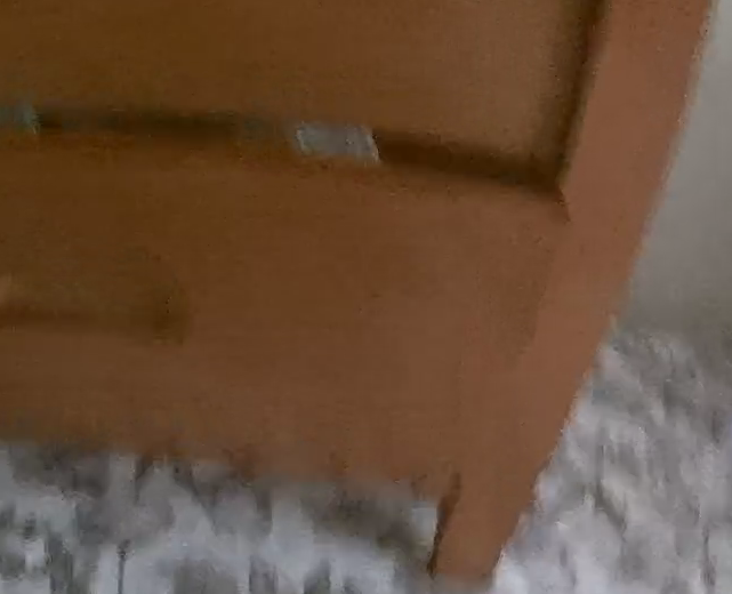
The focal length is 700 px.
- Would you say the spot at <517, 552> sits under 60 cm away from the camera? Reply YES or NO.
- YES
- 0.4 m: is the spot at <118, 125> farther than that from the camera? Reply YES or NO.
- NO
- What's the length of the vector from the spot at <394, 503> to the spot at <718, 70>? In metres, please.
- 0.512 m
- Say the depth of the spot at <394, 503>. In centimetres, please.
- 46.5 cm
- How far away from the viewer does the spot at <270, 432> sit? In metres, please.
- 0.335 m
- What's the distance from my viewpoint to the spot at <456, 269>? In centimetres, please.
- 28.3 cm
